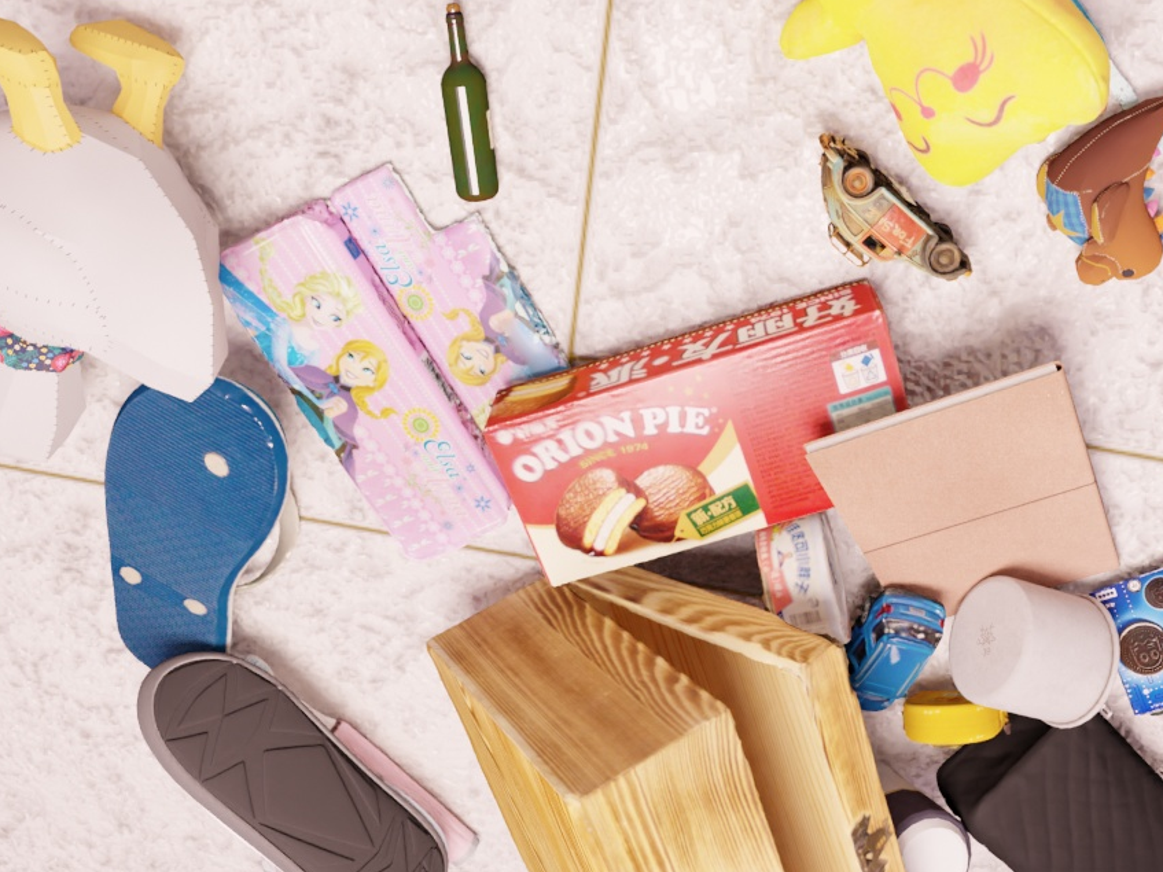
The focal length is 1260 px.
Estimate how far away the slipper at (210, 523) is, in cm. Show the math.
Edge pixels: (145, 386), (169, 659)
True size parallel to the image plane ≈ 17.7 cm
Size in the image = √((169 - 145)² + (659 - 386)²) = 274 px
Depth = focal length × true size / size in the image = 1260 × 17.7 / 274 = 81.4 cm
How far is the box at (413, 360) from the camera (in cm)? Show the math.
Edge pixels: (290, 215), (505, 521)
True size parallel to the image plane ≈ 22.7 cm
Size in the image = √((505 - 290)² + (521 - 215)²) = 374 px
Depth = focal length × true size / size in the image = 1260 × 22.7 / 374 = 76.5 cm
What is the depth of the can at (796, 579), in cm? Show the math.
Edge pixels: (812, 514), (839, 644)
True size parallel to the image plane ≈ 8.2 cm
Size in the image = √((839 - 812)² + (644 - 514)²) = 133 px
Depth = focal length × true size / size in the image = 1260 × 8.2 / 133 = 77.7 cm
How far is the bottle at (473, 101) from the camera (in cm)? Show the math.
Edge pixels: (453, 2), (478, 201)
True size parallel to the image plane ≈ 11.0 cm
Size in the image = √((478 - 453)² + (201 - 2)²) = 201 px
Depth = focal length × true size / size in the image = 1260 × 11.0 / 201 = 69.0 cm
